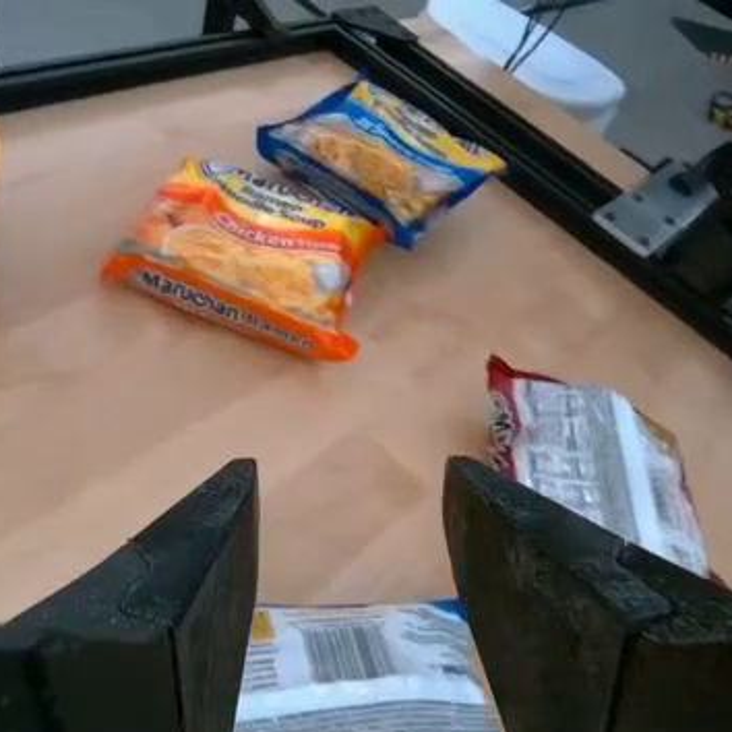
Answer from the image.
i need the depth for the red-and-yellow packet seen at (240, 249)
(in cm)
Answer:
35.5
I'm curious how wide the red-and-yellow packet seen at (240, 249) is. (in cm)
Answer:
11.7
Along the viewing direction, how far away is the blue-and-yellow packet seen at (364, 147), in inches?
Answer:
16.5
